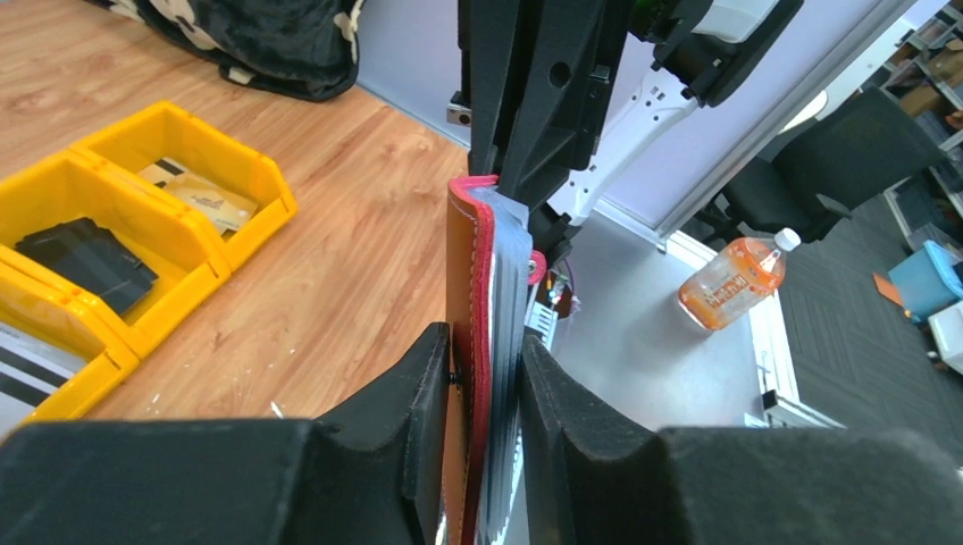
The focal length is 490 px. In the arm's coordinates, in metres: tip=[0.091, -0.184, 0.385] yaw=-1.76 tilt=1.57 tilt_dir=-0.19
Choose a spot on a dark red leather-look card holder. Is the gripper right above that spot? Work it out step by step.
Dark red leather-look card holder: pixel (469, 212)
Where the gripper would land: (487, 338)
Gap right in the image ≈ -0.022 m
Gap up in the image ≈ 0.006 m
Image right, in the arm's axes = (cos(yaw), sin(yaw)) = (cos(-1.76), sin(-1.76)) = (-0.188, -0.982)
Image up, in the arm's axes = (-sin(yaw), cos(yaw)) = (0.982, -0.188)
Move = gap right × image right + gap up × image up = -0.022 × (-0.188, -0.982) + 0.006 × (0.982, -0.188) = (0.010, 0.020) m
Target = tip + move = (0.091, -0.184) + (0.010, 0.020) = (0.101, -0.164) m
Distance to move = √(0.010² + 0.020²) = 0.022 m
Lined up (within 0.02 m)? 0.022 ≥ 0.02, so no
